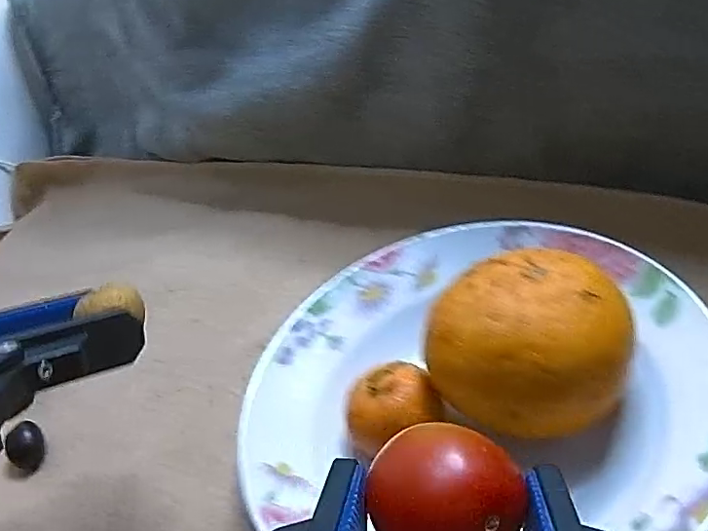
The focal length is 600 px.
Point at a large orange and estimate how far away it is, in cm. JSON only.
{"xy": [528, 348], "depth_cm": 18.0}
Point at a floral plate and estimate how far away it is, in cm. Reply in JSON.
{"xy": [652, 475], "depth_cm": 18.7}
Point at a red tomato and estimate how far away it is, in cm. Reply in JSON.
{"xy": [446, 493], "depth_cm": 10.7}
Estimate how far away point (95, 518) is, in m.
0.229
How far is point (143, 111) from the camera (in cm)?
39.3
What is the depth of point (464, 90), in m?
0.263
